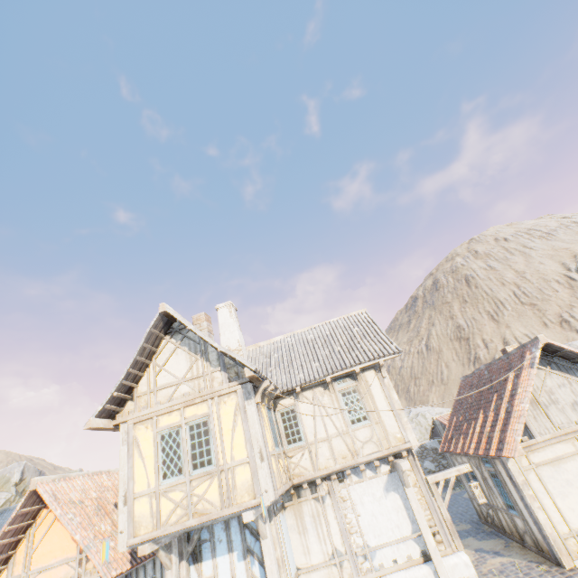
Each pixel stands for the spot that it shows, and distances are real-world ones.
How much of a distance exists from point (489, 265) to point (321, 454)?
80.5m

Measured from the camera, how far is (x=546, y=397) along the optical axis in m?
10.2

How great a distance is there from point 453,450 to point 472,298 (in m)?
64.4

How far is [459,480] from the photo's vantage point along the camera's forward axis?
68.1ft

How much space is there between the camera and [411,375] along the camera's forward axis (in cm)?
6538

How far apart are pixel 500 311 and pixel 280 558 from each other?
6579 centimetres

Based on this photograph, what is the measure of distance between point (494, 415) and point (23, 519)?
1659 cm

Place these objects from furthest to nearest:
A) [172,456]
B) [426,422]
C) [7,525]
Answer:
[426,422], [7,525], [172,456]

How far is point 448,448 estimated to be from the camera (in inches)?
567

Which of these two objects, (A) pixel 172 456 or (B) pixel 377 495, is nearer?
(A) pixel 172 456

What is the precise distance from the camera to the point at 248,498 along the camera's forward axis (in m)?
7.34

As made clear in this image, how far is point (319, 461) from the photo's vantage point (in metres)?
10.1

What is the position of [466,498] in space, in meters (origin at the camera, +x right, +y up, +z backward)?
(10.58, -12.52, -17.23)

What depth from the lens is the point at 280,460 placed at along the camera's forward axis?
30.7 ft

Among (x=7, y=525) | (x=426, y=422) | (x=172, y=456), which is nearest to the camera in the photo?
(x=172, y=456)

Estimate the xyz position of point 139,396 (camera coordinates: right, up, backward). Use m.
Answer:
(-4.65, -3.36, -8.99)

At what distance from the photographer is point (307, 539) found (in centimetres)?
964

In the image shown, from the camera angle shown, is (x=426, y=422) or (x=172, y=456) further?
(x=426, y=422)

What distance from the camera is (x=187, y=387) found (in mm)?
8883

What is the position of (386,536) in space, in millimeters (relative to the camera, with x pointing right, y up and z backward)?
(3176, -8006, -9367)

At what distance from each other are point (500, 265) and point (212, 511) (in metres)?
84.1

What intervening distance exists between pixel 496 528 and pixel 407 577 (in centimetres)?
600

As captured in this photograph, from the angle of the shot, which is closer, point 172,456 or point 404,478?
point 172,456
